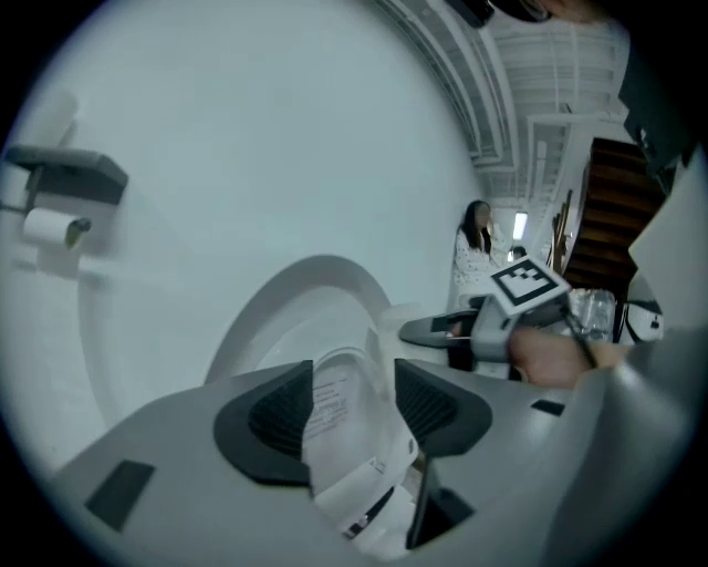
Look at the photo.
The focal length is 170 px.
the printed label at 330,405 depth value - 21.8 cm
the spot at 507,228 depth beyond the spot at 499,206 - 47.3 cm
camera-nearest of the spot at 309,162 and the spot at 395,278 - the spot at 309,162
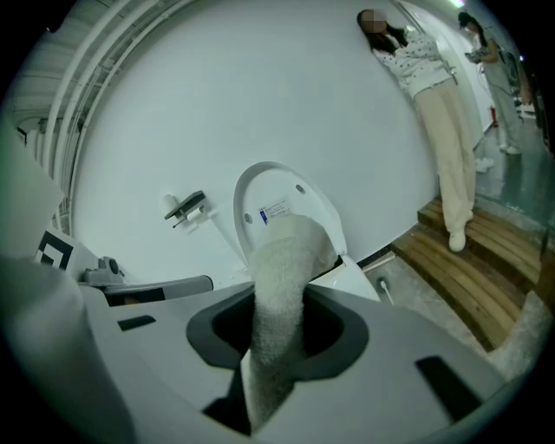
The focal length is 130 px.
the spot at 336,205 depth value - 73.7 cm
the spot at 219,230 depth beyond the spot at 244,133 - 14.7 cm
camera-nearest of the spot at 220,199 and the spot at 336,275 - the spot at 336,275
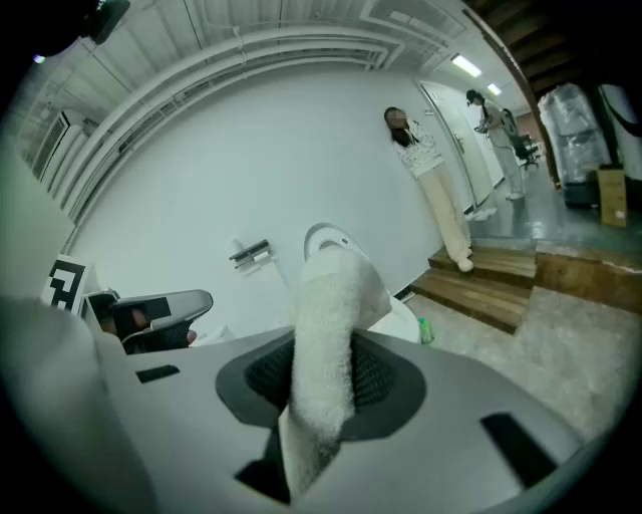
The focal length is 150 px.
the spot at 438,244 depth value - 145.3 cm
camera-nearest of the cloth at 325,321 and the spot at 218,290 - the cloth at 325,321
